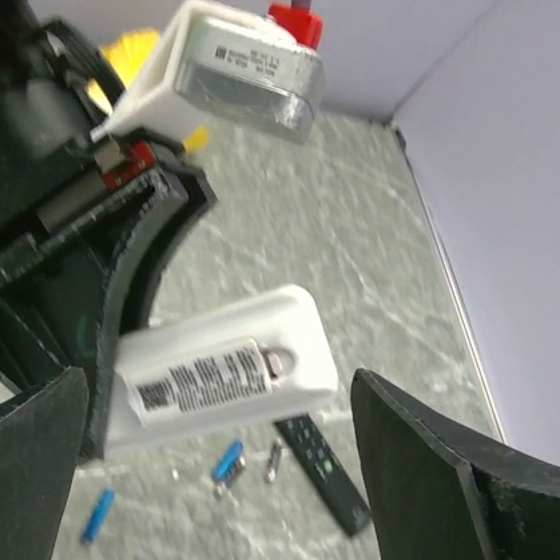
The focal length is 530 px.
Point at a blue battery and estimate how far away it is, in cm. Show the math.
Position in the image: (100, 511)
Opposite edges: (86, 541), (111, 490)
Apparent span = sqrt((111 - 86)**2 + (541 - 490)**2) = 57 px
Actual span ~ 4.4 cm
Distance from the camera = focal length * actual span / apparent span = 530 * 4.4 / 57 = 40.9 cm
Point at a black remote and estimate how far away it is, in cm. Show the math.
Position in the image: (300, 433)
Opposite edges: (312, 481), (340, 462)
Apparent span = sqrt((340 - 312)**2 + (481 - 462)**2) = 34 px
Actual span ~ 3.7 cm
Distance from the camera = focal length * actual span / apparent span = 530 * 3.7 / 34 = 57.7 cm
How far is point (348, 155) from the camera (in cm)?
79.5
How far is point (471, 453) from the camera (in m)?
0.09
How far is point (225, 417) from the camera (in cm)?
20.5
